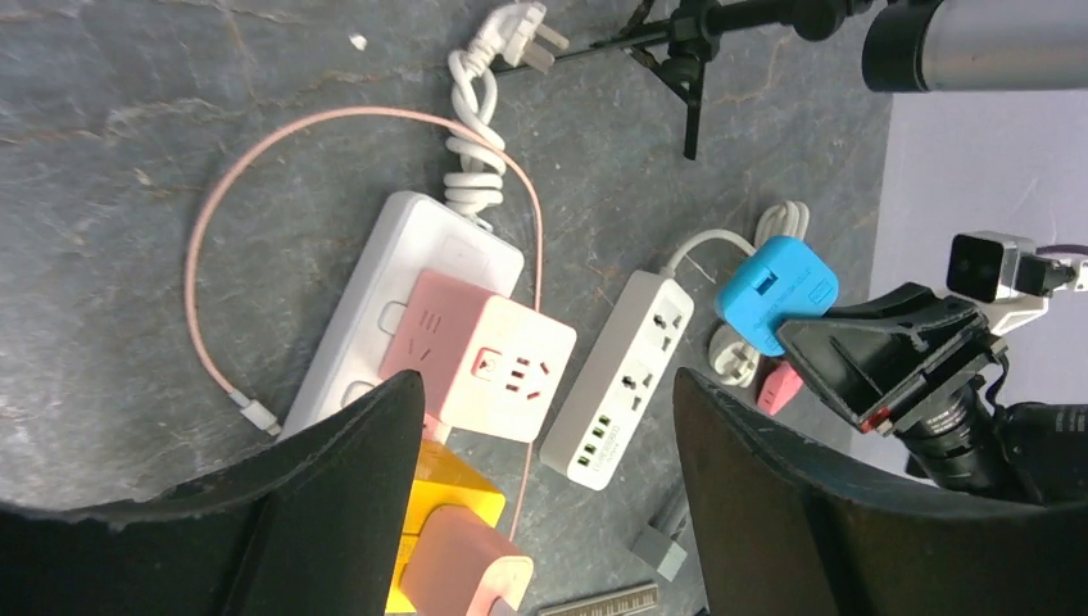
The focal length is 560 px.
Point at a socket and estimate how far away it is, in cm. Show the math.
Location: (590, 433)
Edges: (568, 477), (669, 279)
Size in pixels = √((669 - 568)² + (477 - 279)²) = 222 px
Physical size ≈ 15.5 cm
Distance from the camera = focal length · physical size / size in pixels = 560 · 15.5 / 222 = 39.1 cm
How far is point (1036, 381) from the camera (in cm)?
63.6
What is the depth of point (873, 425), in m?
0.341
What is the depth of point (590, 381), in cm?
39.2
